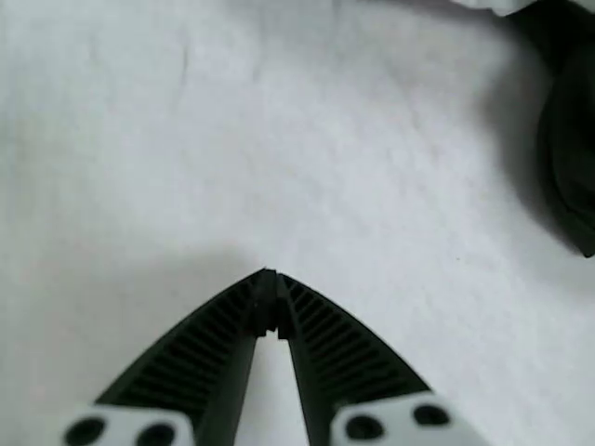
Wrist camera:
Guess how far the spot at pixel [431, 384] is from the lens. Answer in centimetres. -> roughly 13.4 cm
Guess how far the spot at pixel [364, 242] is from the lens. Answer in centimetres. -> roughly 14.1 cm
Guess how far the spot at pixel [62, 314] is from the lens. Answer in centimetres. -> roughly 13.9 cm
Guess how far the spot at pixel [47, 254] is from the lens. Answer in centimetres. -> roughly 14.2 cm
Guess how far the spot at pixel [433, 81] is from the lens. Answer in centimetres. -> roughly 14.8 cm
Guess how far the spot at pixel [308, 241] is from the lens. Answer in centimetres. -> roughly 14.1 cm
